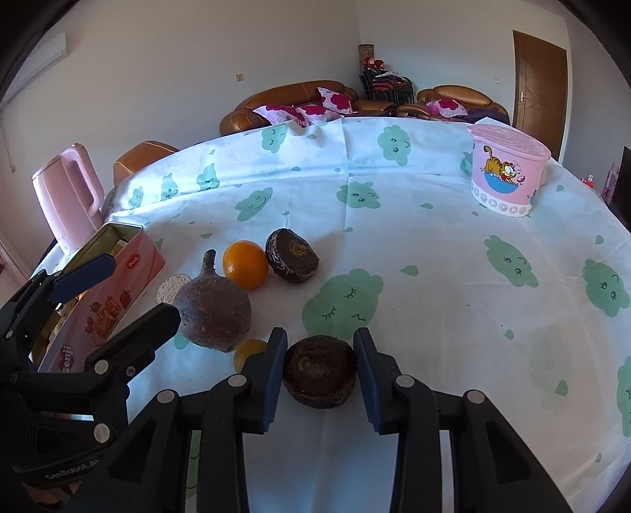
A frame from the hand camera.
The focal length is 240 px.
Q: Estimate how far from the lens the cloud-patterned counter at column 454, row 300 is.
A: 0.147m
Q: Estimate how far from the lens the point at column 394, row 405 is.
A: 0.069m
Q: Estimate how far from the lens the point at column 483, row 225 is.
A: 0.198m
Q: Estimate how far from the lens the point at column 360, row 390 is.
A: 0.117m
Q: Estimate how far from the lens the point at column 443, row 244 is.
A: 0.186m
